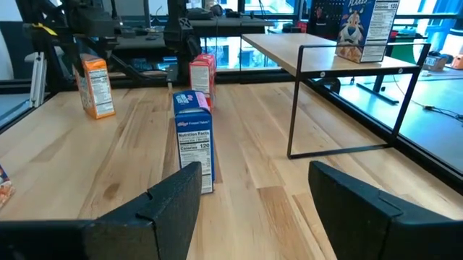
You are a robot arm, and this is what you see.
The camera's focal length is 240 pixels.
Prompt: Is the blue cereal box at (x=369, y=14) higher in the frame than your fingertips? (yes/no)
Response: Yes.

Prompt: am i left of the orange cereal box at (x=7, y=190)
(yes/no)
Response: No

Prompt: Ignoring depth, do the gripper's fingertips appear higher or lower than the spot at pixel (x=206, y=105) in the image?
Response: The gripper's fingertips are lower in the image.

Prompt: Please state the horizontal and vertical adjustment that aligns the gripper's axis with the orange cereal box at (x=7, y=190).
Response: Move 30.8 centimetres left and 12.4 centimetres down.

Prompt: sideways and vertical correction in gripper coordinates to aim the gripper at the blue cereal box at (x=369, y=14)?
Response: Move the gripper 18.0 centimetres right and 9.3 centimetres up.

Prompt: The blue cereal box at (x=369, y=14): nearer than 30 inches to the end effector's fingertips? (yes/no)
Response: Yes

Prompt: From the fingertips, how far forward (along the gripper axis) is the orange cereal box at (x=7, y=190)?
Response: 15.9 centimetres ahead.

